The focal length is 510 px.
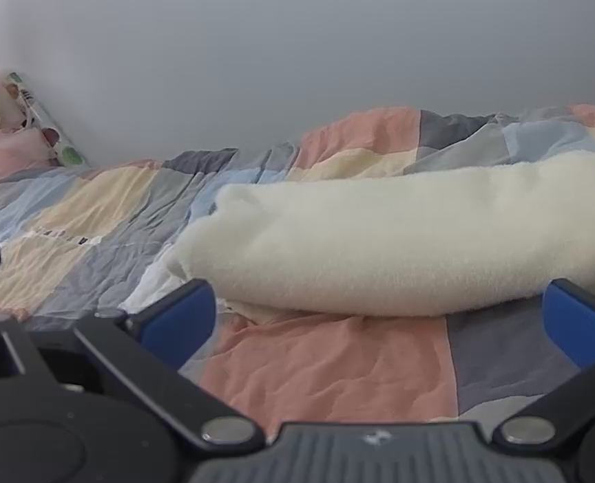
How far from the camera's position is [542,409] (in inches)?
2.40

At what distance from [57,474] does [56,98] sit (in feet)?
8.075

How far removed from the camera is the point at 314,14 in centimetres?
176.7

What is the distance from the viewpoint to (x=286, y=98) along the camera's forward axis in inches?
76.76

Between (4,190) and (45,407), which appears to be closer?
(45,407)

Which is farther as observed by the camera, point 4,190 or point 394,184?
point 4,190

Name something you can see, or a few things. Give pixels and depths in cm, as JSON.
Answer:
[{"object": "bed cover", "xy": [331, 362], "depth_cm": 44.1}]

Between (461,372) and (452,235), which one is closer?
(461,372)

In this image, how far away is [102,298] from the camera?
0.659 metres

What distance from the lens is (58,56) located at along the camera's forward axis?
6.669 ft

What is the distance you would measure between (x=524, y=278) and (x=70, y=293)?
1.936 ft

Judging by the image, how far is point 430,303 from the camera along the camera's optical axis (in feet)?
1.495

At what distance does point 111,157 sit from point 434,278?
2.081 m

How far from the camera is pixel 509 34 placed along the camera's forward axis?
5.482 feet

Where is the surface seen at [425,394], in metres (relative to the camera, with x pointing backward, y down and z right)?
(-0.392, 0.127, 0.099)

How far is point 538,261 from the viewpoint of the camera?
414 millimetres

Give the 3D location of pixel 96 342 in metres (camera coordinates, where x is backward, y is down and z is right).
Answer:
(-0.085, 0.019, -0.036)

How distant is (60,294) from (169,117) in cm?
153.6
